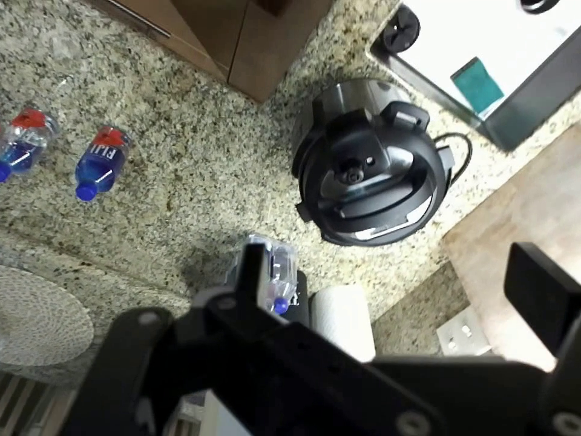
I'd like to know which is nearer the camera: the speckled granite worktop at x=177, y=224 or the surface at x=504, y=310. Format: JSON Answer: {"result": "surface at x=504, y=310"}
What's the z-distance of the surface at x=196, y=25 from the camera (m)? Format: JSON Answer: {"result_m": 1.003}
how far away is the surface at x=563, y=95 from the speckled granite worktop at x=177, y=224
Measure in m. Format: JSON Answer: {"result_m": 0.860}
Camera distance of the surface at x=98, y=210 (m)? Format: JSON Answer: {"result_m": 0.997}
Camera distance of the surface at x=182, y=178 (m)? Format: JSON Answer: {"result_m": 0.945}
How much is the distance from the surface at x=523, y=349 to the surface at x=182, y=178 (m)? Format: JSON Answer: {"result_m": 0.750}
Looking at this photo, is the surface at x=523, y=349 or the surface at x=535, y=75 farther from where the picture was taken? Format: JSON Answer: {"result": "surface at x=535, y=75"}
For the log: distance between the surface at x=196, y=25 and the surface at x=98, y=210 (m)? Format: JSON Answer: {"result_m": 0.467}
